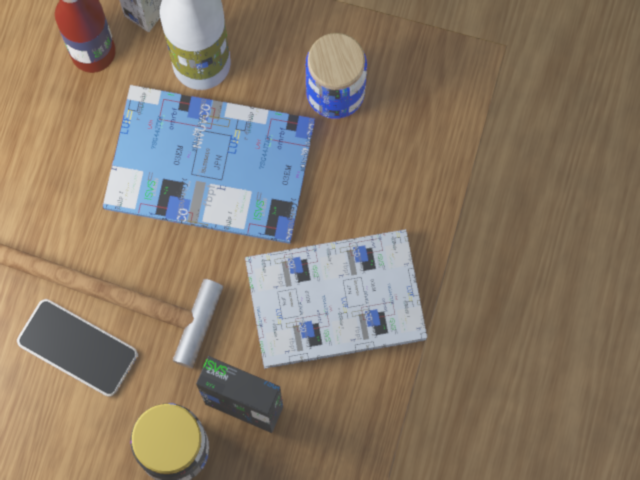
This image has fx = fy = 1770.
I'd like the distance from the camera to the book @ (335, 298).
2.23 m

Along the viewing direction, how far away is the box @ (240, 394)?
2.04 m

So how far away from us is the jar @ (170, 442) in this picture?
2.09 m

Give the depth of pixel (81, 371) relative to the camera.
2.21 m

